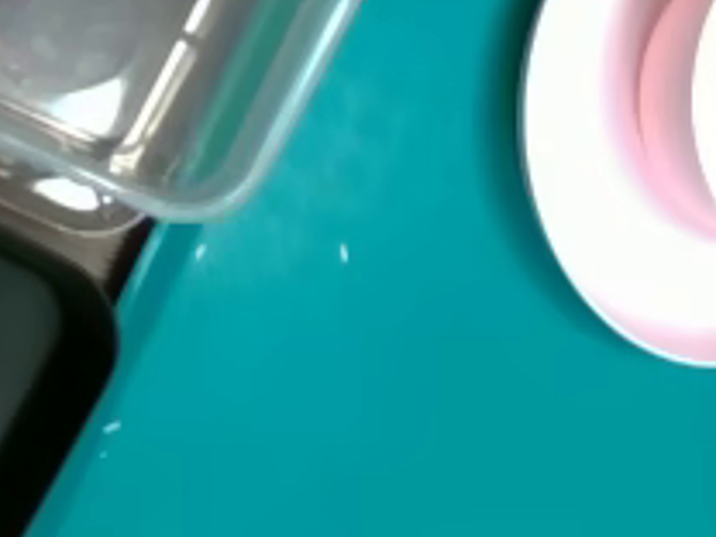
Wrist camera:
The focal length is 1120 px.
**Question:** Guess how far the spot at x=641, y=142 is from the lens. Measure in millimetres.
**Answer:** 397mm.

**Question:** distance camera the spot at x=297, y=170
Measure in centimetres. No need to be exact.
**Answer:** 37cm or so.

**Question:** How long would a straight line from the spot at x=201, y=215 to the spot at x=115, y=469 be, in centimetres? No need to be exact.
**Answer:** I get 13cm.

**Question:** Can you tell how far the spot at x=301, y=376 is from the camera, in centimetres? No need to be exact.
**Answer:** About 37cm.

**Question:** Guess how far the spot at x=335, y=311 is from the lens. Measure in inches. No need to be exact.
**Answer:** It's roughly 15in from the lens.

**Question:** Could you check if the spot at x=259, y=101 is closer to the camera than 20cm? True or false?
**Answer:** False

